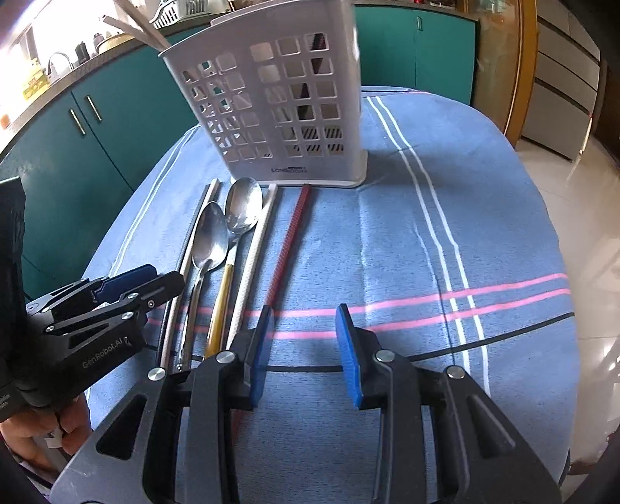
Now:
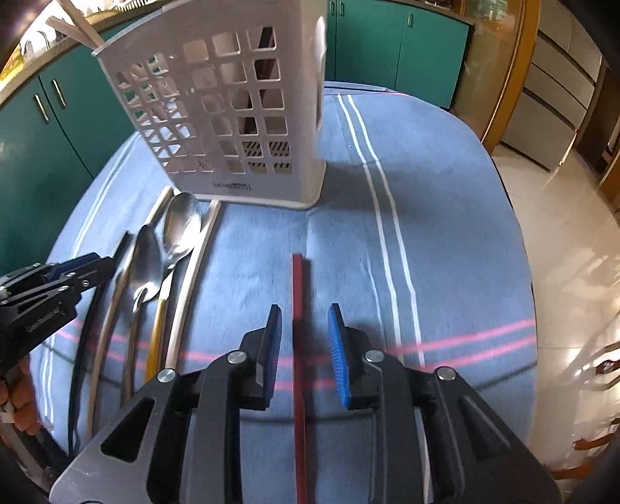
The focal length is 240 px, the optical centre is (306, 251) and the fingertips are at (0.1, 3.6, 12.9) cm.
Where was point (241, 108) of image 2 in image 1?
[300, 98]
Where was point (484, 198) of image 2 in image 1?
[509, 173]
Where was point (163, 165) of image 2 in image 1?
[223, 154]
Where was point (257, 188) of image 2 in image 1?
[312, 170]
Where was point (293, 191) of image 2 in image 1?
[344, 171]
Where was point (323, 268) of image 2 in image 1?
[377, 231]
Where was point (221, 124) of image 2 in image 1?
[282, 113]
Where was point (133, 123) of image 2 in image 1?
[196, 116]
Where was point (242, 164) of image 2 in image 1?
[300, 147]
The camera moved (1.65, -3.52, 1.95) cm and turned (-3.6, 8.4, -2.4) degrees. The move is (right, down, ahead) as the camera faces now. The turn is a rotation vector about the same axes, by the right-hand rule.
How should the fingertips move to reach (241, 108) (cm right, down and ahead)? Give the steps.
In image 1: (300, 98)
Lens distortion: too large to triangulate
Depth ≈ 11.2 cm
Right of the camera ≈ -3.6 cm
Down from the camera ≈ -8.0 cm
Offset = (right, down, depth) - fingertips = (-3.6, -8.0, 11.2) - (0.1, 3.6, 12.9) = (-3.7, -11.6, -1.7) cm
Between the fingers? no
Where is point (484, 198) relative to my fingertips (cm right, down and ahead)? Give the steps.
In image 1: (509, 173)
Lens distortion: too large to triangulate
Depth ≈ 18.7 cm
Right of the camera ≈ 17.8 cm
Down from the camera ≈ -5.4 cm
Offset = (right, down, depth) - fingertips = (17.8, -5.4, 18.7) - (0.1, 3.6, 12.9) = (17.7, -9.0, 5.8) cm
Between the fingers? no
